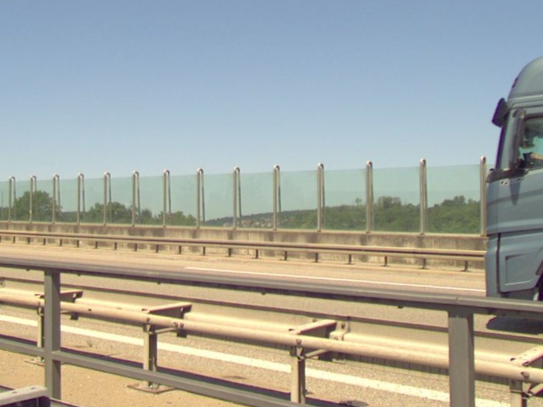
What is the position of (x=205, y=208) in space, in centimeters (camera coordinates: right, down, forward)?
(-288, 23, 3047)

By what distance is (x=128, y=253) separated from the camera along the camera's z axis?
1227 inches

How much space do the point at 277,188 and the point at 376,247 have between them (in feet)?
15.3

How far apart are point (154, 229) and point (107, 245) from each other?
3.19 m

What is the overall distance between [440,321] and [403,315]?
725mm

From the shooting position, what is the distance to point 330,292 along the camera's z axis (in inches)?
616

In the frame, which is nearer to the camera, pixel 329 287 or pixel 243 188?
pixel 329 287

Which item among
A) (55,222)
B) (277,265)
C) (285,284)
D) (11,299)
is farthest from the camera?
(55,222)

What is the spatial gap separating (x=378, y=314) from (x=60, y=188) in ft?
90.5

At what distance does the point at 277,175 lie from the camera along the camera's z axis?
28014mm

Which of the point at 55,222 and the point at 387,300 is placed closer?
the point at 387,300

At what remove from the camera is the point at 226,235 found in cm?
2928

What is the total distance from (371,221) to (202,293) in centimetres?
1219

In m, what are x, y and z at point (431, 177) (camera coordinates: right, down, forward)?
(5.32, -0.85, 24.78)

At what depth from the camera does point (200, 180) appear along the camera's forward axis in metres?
30.2

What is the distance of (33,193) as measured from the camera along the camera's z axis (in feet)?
122

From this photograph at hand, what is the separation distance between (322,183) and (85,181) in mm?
14008

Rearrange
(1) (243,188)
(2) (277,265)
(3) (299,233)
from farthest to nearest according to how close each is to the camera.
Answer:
(1) (243,188) → (3) (299,233) → (2) (277,265)

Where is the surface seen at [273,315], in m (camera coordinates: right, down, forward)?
(0.02, 1.68, 11.05)

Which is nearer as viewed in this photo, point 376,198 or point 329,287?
point 329,287

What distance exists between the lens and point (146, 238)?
1259 inches

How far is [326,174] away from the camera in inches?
1062

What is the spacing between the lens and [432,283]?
19.9m
